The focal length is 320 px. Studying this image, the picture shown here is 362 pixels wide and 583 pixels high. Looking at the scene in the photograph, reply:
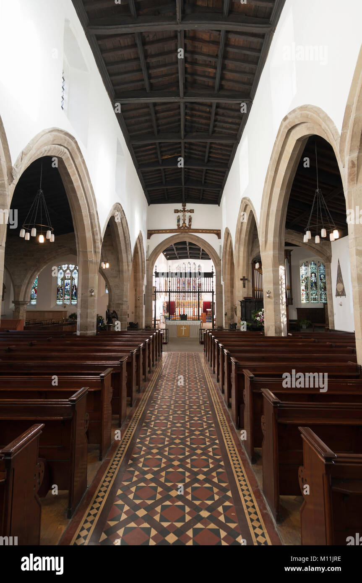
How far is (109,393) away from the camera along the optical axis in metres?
3.26

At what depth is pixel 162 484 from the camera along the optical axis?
2582 mm

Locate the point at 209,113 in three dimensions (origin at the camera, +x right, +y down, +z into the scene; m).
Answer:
(0.86, -5.28, 9.45)

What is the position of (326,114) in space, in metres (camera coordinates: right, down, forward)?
(1.89, -2.29, 4.12)

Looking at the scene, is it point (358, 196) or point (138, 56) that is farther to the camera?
point (138, 56)

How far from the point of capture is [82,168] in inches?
246

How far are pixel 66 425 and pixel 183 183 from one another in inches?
498

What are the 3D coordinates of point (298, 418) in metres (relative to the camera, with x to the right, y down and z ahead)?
(0.81, 0.88, 2.20)

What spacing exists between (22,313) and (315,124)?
489 inches

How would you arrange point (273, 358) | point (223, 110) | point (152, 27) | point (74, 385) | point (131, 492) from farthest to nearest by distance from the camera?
point (223, 110)
point (152, 27)
point (273, 358)
point (74, 385)
point (131, 492)

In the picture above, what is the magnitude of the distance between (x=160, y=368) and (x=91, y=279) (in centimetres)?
264

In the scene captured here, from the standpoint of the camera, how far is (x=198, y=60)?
7473 mm

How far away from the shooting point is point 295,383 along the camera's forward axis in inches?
121

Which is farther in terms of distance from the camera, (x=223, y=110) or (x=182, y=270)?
(x=182, y=270)

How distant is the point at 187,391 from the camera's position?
5.43 meters

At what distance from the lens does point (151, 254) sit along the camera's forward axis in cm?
1488

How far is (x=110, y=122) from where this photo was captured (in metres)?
8.26

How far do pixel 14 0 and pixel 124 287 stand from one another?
782 centimetres

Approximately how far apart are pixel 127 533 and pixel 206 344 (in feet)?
24.1

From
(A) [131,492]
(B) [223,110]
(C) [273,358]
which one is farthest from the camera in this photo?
(B) [223,110]

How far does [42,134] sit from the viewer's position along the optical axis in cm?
455

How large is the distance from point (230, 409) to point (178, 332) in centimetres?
931

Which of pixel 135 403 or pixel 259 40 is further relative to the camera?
pixel 259 40
